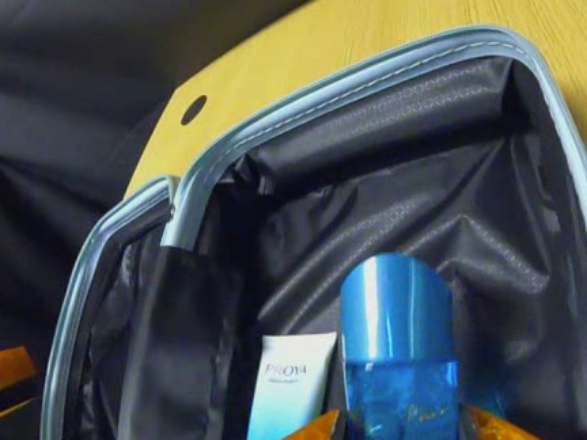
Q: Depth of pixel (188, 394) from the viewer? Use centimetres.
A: It's roughly 21.4 cm from the lens.
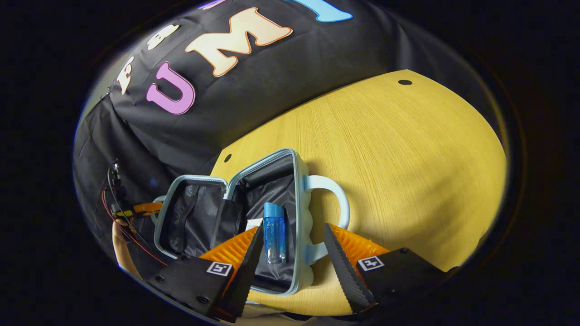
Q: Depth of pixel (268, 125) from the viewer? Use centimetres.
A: It's roughly 62.7 cm from the lens.
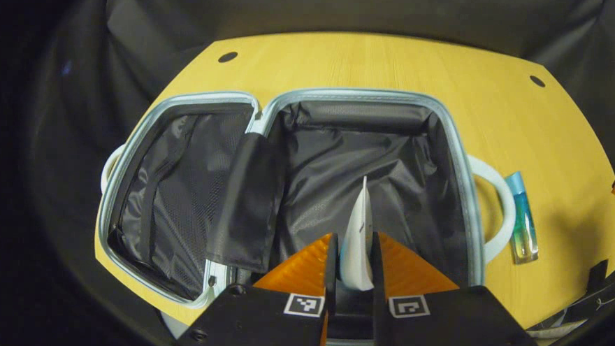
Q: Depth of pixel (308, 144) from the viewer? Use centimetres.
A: It's roughly 30.2 cm from the lens.
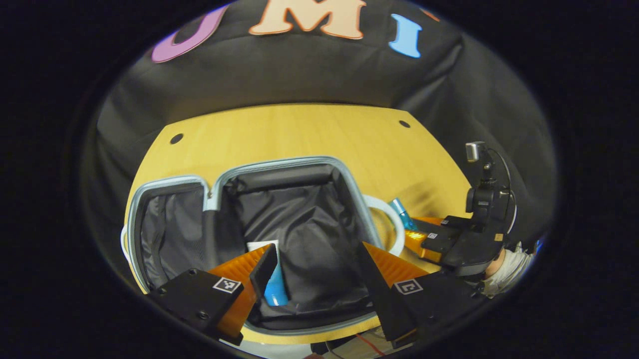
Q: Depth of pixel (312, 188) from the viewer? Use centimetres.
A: It's roughly 30.7 cm from the lens.
